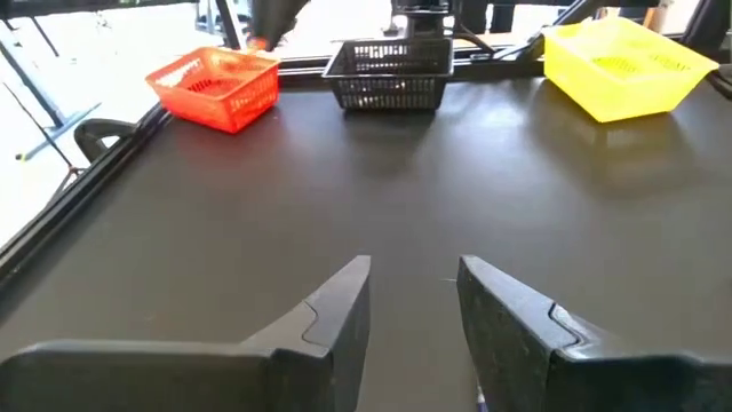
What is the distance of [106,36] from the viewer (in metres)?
3.025

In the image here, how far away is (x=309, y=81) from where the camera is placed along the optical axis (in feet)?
1.809

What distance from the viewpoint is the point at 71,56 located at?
121.37 inches

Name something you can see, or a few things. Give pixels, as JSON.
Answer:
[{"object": "black wire basket", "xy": [389, 70]}]

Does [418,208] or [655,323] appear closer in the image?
[655,323]

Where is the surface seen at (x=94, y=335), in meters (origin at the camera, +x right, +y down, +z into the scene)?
(-0.202, 0.093, 0.268)

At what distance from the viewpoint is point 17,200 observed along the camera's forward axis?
74.38 inches

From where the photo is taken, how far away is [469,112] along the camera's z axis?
0.452 m

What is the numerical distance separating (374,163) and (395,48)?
8.51 inches

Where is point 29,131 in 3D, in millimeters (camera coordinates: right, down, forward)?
(-2271, -524, 2445)

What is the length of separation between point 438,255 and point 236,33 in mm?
2103

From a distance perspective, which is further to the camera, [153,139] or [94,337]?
[153,139]

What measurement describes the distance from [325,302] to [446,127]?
38.9cm

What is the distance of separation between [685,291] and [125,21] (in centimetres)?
382.2

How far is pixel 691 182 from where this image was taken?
0.331 meters

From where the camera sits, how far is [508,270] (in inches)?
10.96

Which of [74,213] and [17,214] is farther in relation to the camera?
[17,214]

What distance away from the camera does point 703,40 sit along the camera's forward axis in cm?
47.3
